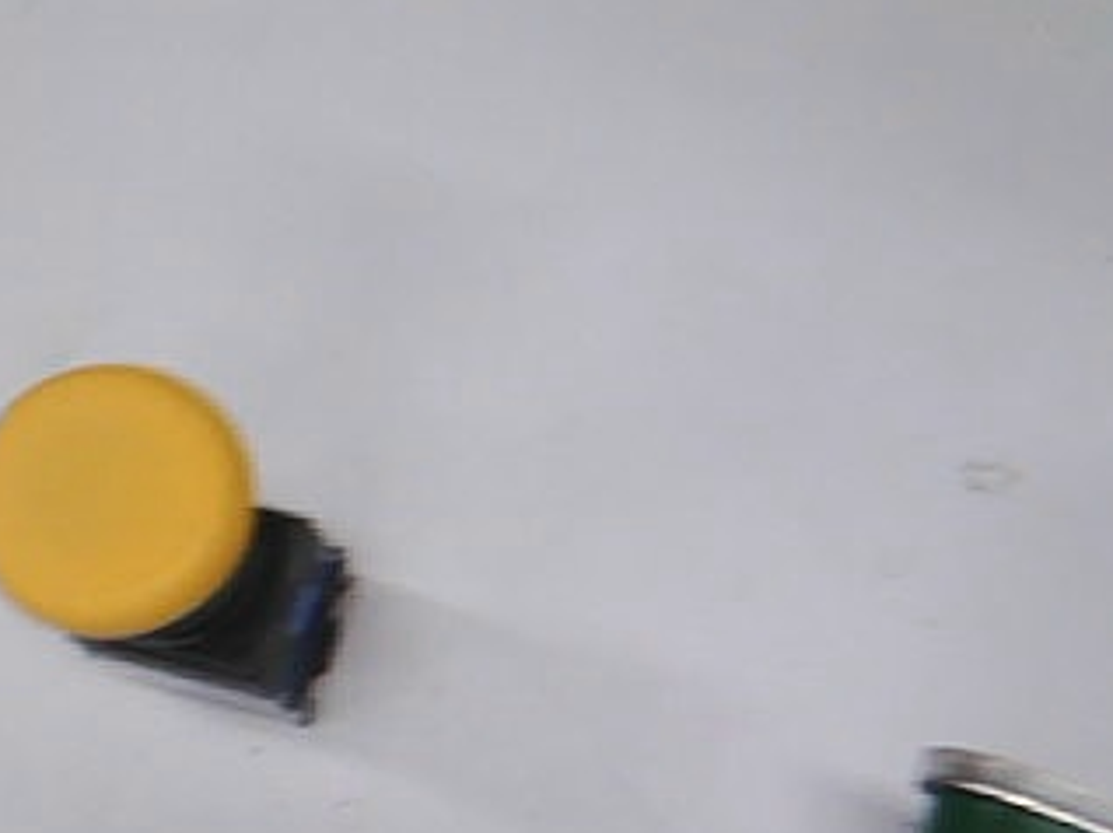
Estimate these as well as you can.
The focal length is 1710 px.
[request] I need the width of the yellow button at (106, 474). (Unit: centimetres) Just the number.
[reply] 3.6
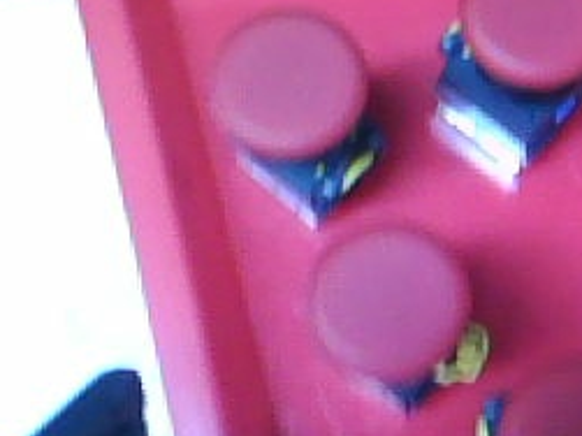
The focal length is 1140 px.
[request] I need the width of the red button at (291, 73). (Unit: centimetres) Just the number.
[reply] 3.7
